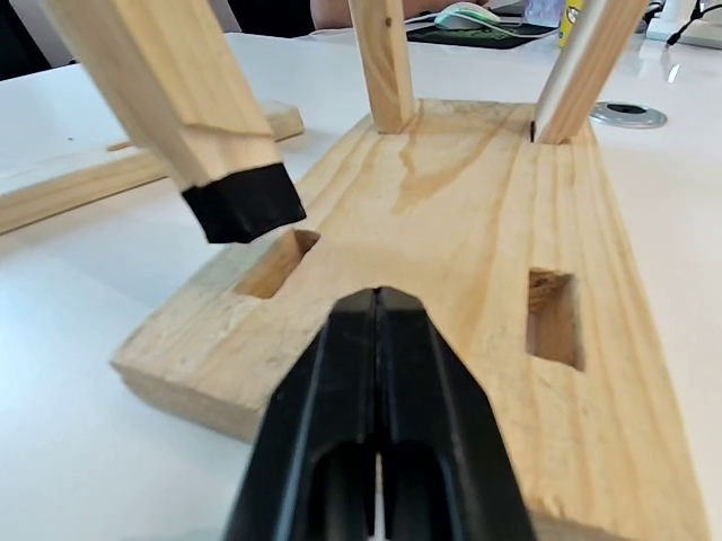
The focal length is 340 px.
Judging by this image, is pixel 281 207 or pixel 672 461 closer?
pixel 672 461

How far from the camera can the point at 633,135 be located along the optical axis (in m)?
0.243

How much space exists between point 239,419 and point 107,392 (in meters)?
0.055

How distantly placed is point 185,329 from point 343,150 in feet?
0.451

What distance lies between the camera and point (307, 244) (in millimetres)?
140

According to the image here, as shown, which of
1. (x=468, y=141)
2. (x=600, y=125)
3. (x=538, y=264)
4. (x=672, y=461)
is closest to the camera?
(x=672, y=461)

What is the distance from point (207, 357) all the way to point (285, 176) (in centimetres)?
6.5

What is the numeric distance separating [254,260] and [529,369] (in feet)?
0.314

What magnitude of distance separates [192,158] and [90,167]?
0.153m

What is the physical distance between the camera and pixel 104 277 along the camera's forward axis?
0.504 feet

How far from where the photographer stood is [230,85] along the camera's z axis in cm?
10.2

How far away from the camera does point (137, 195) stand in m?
0.208

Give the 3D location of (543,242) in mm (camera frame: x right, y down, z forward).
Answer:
(66, -16, 127)

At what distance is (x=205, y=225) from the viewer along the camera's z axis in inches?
4.31

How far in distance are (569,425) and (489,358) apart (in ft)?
0.074

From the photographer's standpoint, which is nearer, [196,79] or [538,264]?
[196,79]

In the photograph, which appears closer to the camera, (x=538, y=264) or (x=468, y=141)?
(x=538, y=264)

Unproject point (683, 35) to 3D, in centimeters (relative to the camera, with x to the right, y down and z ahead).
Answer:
(48.3, -38.3, 50.1)

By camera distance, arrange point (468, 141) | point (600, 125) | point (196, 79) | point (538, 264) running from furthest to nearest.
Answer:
point (600, 125) → point (468, 141) → point (538, 264) → point (196, 79)

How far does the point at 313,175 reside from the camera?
0.576 ft

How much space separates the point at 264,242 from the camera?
0.137 meters

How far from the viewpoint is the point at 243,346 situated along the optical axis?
97 millimetres

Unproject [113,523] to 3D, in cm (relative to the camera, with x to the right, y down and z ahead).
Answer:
(-6.3, 5.9, 8.4)
